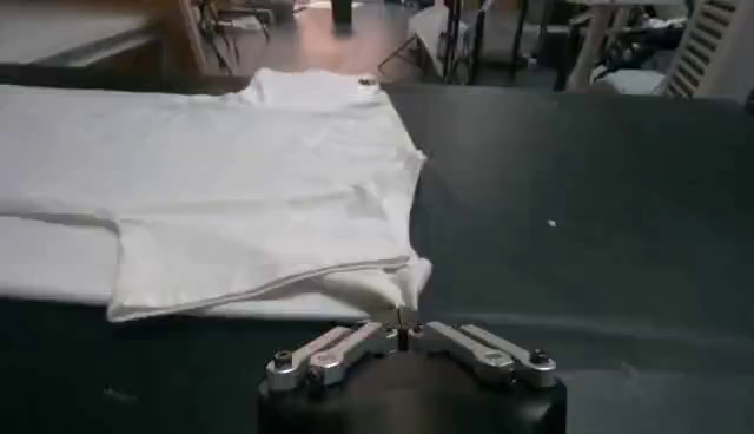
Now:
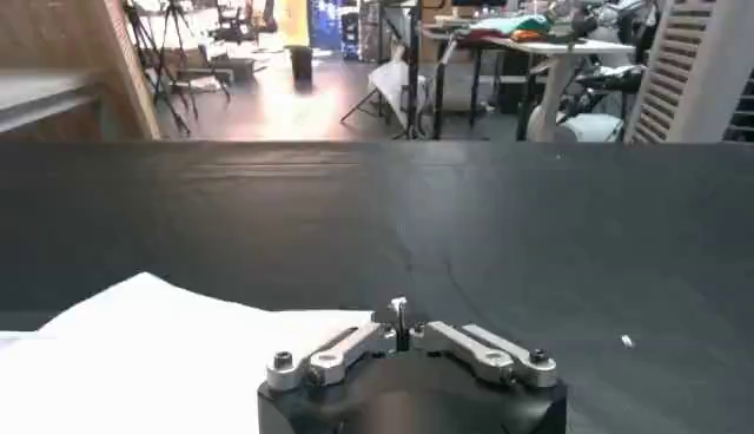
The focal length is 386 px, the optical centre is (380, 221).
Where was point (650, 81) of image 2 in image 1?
[689, 37]
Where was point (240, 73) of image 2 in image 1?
[280, 14]
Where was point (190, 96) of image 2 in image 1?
[231, 36]
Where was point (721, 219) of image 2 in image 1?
[665, 158]
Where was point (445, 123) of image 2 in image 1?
[483, 74]
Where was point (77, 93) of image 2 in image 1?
[143, 31]
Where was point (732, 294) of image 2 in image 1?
[641, 204]
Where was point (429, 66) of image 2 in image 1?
[471, 12]
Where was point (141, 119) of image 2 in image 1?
[198, 60]
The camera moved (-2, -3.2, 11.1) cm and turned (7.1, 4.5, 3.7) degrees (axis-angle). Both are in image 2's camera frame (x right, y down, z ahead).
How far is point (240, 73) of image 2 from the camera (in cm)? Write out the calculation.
Same point in image 1: (280, 14)
Lens distortion: small
Without the rotation = (280, 14) rotated by (-7.1, -4.5, -3.7) degrees = (242, 75)
Parallax in x = 242 - 240 = 2 px, too small to triangulate
Depth ≈ 499.1 cm
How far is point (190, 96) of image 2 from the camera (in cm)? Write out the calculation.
Same point in image 1: (231, 36)
Lens distortion: small
Without the rotation = (231, 36) rotated by (-7.1, -4.5, -3.7) degrees = (193, 97)
Parallax in x = 193 - 190 = 3 px, too small to triangulate
Depth ≈ 399.8 cm
